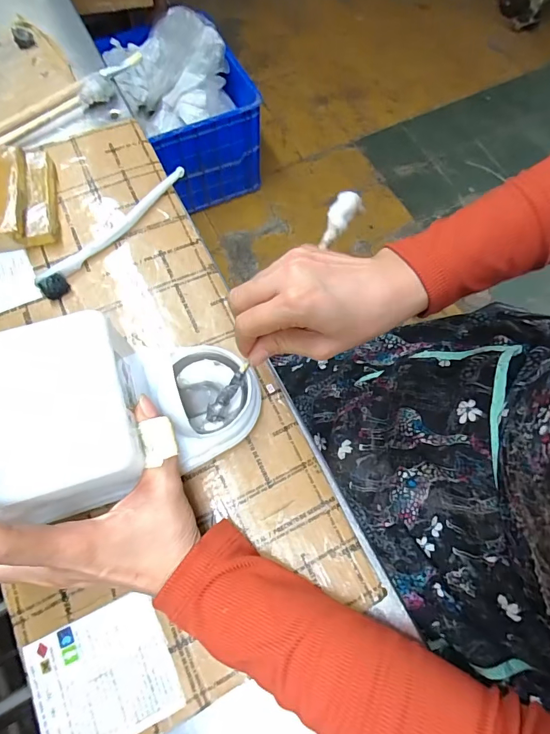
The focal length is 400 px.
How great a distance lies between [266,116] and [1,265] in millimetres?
1440

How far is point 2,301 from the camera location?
0.349 m

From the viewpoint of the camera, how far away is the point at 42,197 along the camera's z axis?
36.8 centimetres

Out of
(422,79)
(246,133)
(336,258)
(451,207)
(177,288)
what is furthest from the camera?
(422,79)

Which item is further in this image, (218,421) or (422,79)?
(422,79)

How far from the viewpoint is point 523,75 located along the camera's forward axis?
5.506 ft

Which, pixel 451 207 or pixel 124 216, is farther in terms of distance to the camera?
pixel 451 207

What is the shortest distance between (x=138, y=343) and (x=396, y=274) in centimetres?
20.9

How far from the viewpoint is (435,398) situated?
14.19 inches

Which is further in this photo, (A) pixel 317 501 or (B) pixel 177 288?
(B) pixel 177 288

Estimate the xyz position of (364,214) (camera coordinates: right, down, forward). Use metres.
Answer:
(0.303, -0.516, 1.360)

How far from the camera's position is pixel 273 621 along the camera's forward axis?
231mm

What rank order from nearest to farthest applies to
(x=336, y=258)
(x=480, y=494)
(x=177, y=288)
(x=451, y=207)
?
(x=336, y=258), (x=480, y=494), (x=177, y=288), (x=451, y=207)

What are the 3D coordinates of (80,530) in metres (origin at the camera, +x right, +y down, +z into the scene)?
(-0.101, 0.085, 0.211)

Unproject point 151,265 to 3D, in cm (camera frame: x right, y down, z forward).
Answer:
(-11.1, -9.1, 36.2)

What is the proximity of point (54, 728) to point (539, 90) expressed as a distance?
90.64 inches

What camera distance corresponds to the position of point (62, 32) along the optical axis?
101.2cm

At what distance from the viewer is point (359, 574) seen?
287mm

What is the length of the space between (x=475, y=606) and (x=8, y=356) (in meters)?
0.357

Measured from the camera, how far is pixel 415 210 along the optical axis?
139.9 centimetres

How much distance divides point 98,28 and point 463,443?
56.68 inches

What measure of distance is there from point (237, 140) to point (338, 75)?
0.752 meters

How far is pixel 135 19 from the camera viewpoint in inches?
44.18
